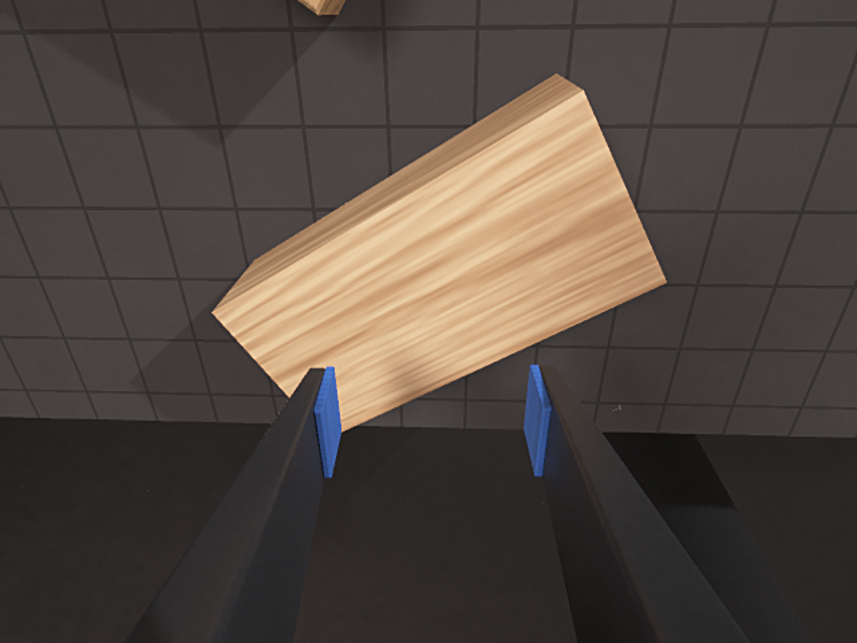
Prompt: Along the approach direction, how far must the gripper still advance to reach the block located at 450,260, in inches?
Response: Around 1.1 inches.

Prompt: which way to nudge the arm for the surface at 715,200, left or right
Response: Right.

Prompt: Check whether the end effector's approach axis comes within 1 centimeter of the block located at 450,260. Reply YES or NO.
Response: NO.

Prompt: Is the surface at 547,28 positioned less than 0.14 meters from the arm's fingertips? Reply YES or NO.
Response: YES.

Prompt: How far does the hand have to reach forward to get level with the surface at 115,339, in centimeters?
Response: Around 7.1 centimeters.

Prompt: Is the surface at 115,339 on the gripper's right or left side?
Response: Left.

